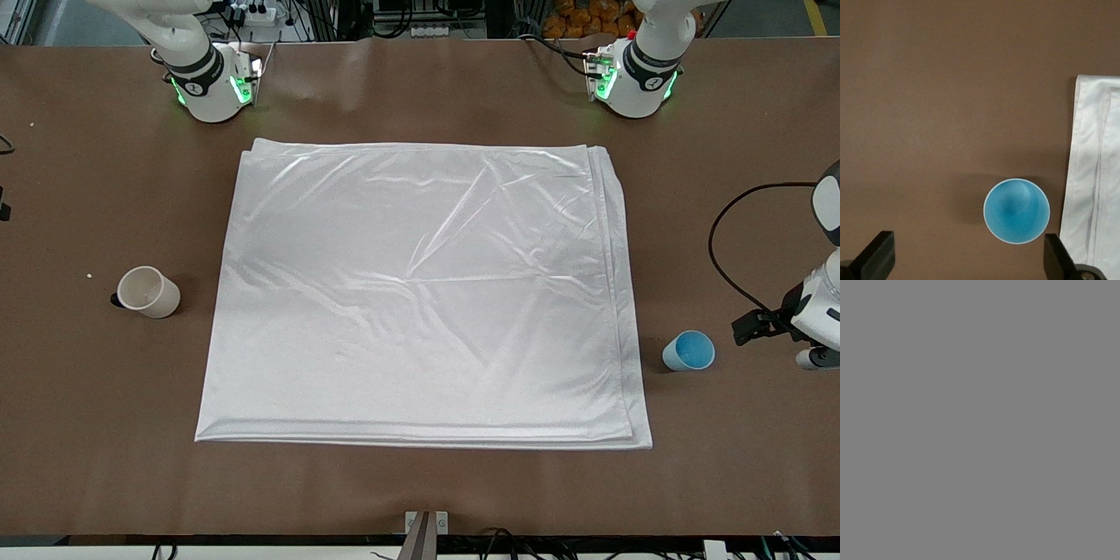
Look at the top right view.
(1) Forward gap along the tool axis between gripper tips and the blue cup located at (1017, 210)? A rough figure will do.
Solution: 8 inches more.
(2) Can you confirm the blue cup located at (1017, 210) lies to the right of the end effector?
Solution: Yes.
